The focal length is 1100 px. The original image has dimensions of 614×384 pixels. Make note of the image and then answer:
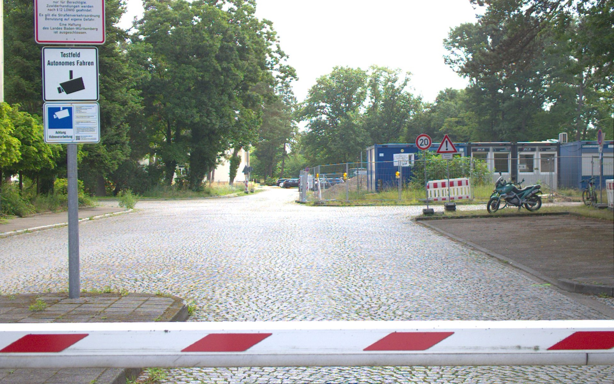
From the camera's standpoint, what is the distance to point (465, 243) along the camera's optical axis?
2676 centimetres

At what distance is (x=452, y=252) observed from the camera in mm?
23283

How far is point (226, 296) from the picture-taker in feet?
45.7

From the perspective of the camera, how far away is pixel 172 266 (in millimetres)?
18349

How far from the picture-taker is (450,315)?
1253 centimetres

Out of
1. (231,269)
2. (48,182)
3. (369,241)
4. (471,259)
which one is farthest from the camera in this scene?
(48,182)

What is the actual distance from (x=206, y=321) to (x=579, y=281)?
6925 mm

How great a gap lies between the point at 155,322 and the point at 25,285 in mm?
5513

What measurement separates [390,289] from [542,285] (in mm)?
2663

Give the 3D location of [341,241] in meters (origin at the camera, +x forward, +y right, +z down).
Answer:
(26.32, 0.89, 1.26)

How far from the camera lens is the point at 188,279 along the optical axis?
52.9 feet

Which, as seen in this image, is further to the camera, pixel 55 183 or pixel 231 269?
pixel 55 183

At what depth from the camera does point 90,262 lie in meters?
19.1

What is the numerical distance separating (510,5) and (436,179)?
1759 cm

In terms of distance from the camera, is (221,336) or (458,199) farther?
(458,199)

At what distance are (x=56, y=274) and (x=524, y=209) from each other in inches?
1064

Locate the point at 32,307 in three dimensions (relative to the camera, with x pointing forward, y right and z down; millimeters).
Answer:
(11336, -2815, 1221)

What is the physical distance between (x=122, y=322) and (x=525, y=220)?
27.4 m

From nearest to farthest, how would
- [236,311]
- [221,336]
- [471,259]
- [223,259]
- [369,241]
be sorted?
[221,336], [236,311], [223,259], [471,259], [369,241]

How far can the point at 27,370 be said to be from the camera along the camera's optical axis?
2933 mm

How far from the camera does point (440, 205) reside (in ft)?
159

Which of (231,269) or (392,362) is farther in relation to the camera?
(231,269)

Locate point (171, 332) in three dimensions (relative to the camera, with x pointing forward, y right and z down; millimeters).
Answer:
(9762, -1188, 1281)
